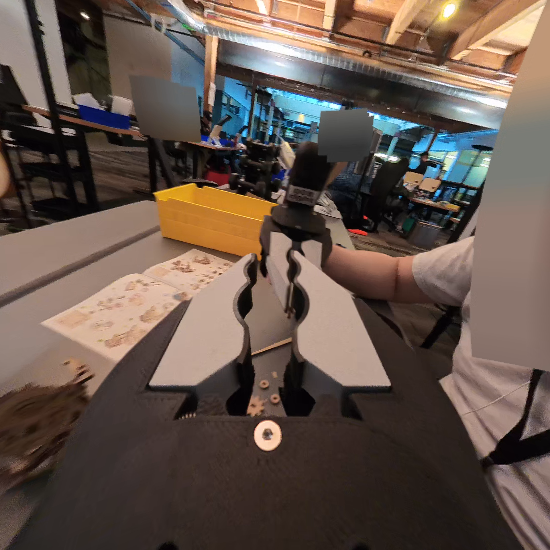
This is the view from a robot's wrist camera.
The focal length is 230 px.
**Please identify which of the point at 516,407 and the point at 404,318 is nearest the camera. Answer in a sentence.**
Comparing the point at 516,407 and the point at 404,318, the smaller distance from the camera belongs to the point at 516,407.

**How far is the point at 338,233 from where the picture was taken, in feet? Answer in a sentence.**
The z-distance from the camera to the point at 338,233 is 3.5 feet.

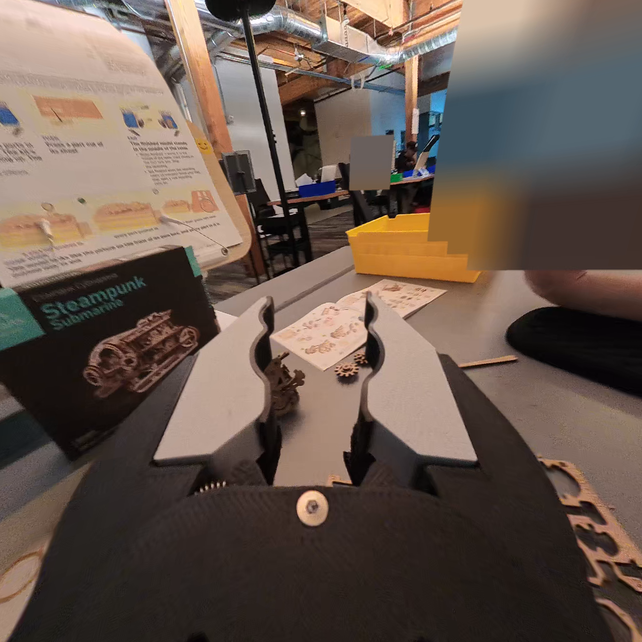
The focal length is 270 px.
**Please identify which of the point at 215,63 and the point at 82,11 is nearest the camera. Answer in a sentence.**
Comparing the point at 215,63 and the point at 82,11, the smaller distance from the camera belongs to the point at 82,11.

**How far is the point at 120,379 from where the picture was taken, in feet? Answer in a sentence.**
The z-distance from the camera to the point at 120,379 is 1.0 feet.

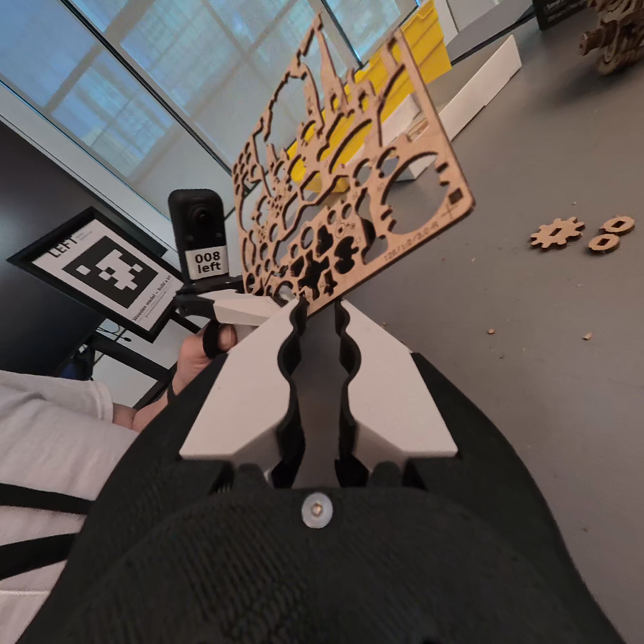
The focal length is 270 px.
**Please identify which of the point at 46,510 and the point at 14,596 is nearest the camera. Answer in a sentence.**
Comparing the point at 46,510 and the point at 14,596, the smaller distance from the camera belongs to the point at 14,596.

**How far is the point at 229,180 from where the picture was taken, in feet? Answer in a sentence.**
The z-distance from the camera to the point at 229,180 is 8.4 feet.

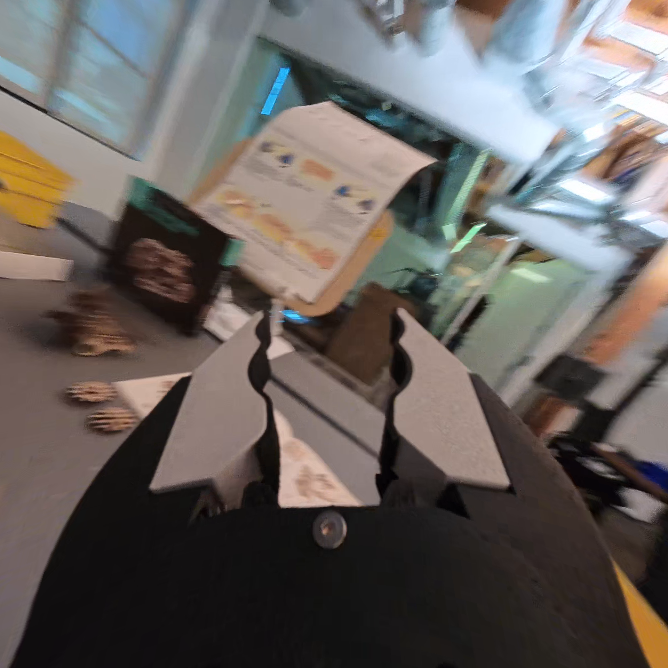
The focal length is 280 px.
**Please identify which of the point at 299,162 and the point at 573,26 is nearest the camera. Answer in a sentence.**
Comparing the point at 299,162 and the point at 573,26, the smaller distance from the camera belongs to the point at 299,162.

**How far is the point at 651,79 from where the picture was taken, in feet? Answer in a sentence.**
The z-distance from the camera to the point at 651,79 is 6.2 feet.

